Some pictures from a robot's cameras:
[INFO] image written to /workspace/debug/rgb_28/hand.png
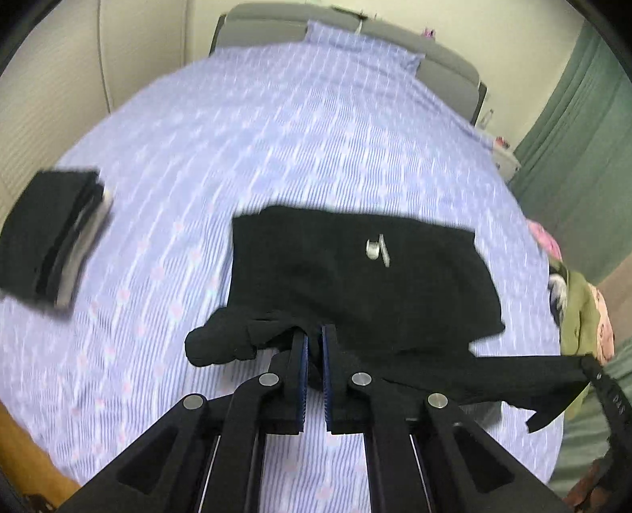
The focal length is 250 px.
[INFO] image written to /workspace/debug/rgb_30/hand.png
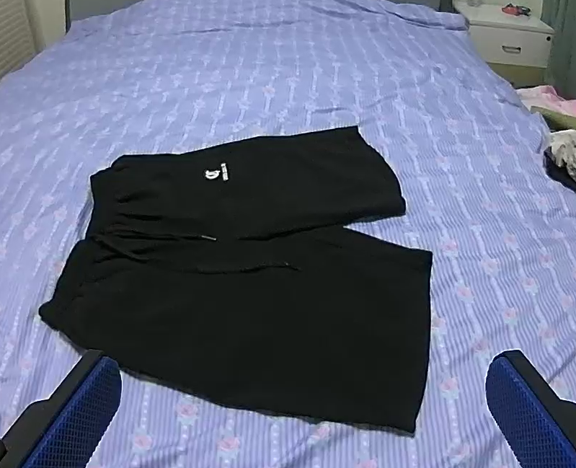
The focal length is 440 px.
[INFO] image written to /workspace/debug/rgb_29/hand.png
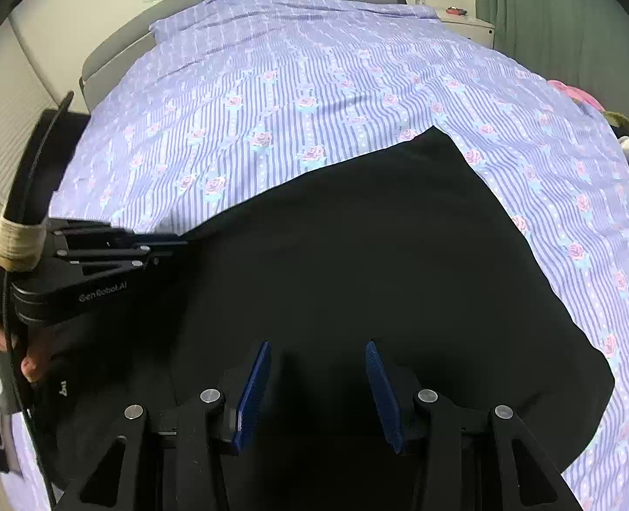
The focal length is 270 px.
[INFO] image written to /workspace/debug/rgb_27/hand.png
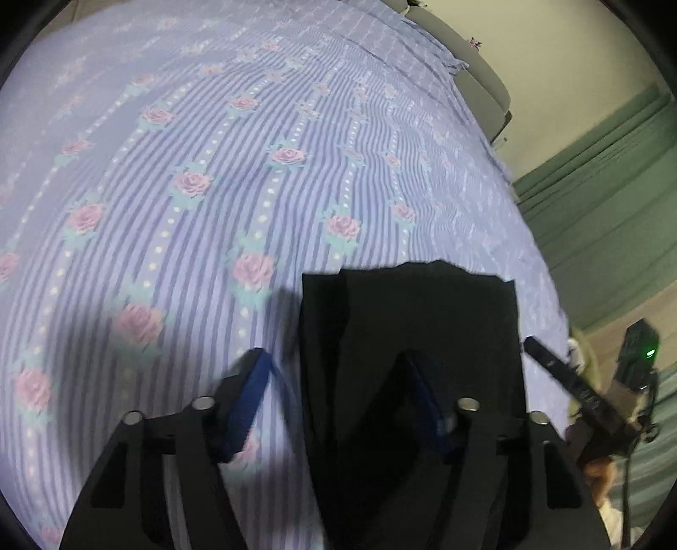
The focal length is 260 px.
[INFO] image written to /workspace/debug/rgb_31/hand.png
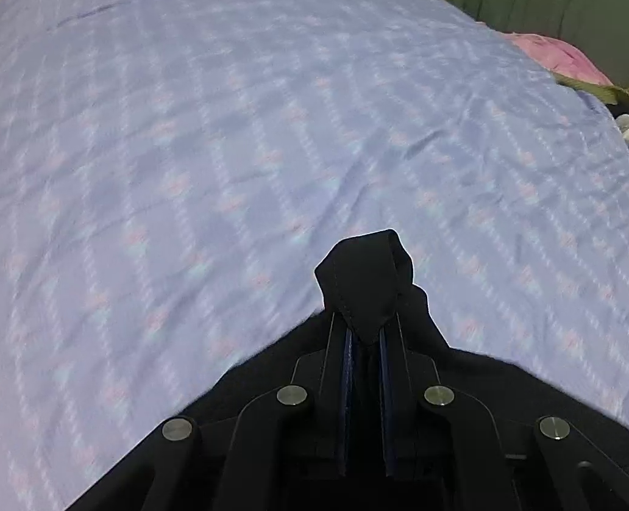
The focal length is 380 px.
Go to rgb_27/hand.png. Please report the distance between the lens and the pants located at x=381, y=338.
The pants located at x=381, y=338 has a depth from the camera of 11.6 cm.
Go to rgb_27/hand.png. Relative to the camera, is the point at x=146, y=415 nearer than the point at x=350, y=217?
yes
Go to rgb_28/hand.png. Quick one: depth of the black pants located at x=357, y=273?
The distance between the lens and the black pants located at x=357, y=273 is 37.2 cm.
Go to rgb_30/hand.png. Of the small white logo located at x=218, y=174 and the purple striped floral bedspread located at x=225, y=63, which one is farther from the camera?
Of the purple striped floral bedspread located at x=225, y=63 and the small white logo located at x=218, y=174, the one sitting further away is the purple striped floral bedspread.
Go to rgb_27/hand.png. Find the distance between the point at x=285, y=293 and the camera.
The point at x=285, y=293 appears at a camera distance of 13.1 cm.
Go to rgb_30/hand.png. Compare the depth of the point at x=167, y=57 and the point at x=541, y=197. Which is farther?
As for the point at x=167, y=57 and the point at x=541, y=197, the farther away is the point at x=167, y=57.
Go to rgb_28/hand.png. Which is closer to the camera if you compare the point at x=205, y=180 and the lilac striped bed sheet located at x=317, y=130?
Checking the point at x=205, y=180 against the lilac striped bed sheet located at x=317, y=130, the one with less depth is the point at x=205, y=180.
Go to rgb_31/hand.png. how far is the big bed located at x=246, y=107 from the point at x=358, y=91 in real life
The estimated distance from the big bed located at x=246, y=107 to the point at x=358, y=91 is 15.7 cm.
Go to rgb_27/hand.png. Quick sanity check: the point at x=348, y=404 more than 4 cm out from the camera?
yes
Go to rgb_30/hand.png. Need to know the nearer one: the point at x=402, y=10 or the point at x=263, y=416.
Between the point at x=402, y=10 and the point at x=263, y=416, the one that comes first in depth is the point at x=263, y=416.
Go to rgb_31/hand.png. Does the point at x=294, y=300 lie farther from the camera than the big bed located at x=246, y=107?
no
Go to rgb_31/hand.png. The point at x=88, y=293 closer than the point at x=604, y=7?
yes
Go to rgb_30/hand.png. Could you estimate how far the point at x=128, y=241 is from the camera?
The range from the camera to the point at x=128, y=241 is 63.4 cm.
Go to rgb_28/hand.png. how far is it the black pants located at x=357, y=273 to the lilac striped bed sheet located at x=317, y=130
distance from the black pants located at x=357, y=273 to the lilac striped bed sheet located at x=317, y=130 is roughly 41.4 cm
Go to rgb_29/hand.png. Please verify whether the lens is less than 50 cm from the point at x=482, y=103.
yes
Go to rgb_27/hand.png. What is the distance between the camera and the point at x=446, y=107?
From where the picture was taken, the point at x=446, y=107 is about 77.9 cm away.
